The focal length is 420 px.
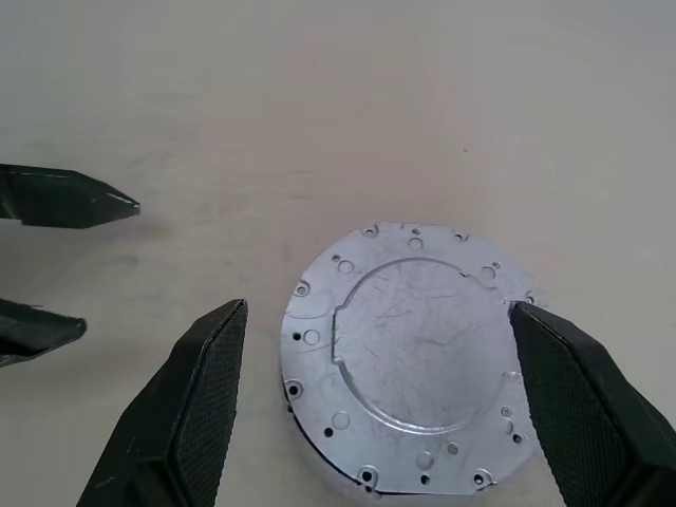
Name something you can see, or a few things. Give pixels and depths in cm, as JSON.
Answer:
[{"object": "lid", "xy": [407, 354], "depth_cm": 14.1}]

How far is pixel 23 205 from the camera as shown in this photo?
0.597 ft

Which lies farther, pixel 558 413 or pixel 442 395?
pixel 442 395

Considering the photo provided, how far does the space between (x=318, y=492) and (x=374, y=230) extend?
96mm

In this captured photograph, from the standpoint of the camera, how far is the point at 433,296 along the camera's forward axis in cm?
15.0

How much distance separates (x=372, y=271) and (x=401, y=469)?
0.066 m

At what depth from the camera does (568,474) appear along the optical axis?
0.076m

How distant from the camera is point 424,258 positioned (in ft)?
0.515

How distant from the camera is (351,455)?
0.409 feet

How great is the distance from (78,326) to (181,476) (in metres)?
0.102

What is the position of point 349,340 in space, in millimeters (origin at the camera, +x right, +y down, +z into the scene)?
(5, 31, 143)

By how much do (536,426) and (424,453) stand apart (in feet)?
0.150

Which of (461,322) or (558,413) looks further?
(461,322)

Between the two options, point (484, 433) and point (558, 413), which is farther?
point (484, 433)

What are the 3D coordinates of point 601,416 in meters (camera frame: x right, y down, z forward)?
(0.043, 0.027, 0.066)

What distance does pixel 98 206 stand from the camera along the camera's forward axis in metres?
0.188

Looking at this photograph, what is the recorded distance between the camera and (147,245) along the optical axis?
0.691ft

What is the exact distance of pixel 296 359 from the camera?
13.9 centimetres
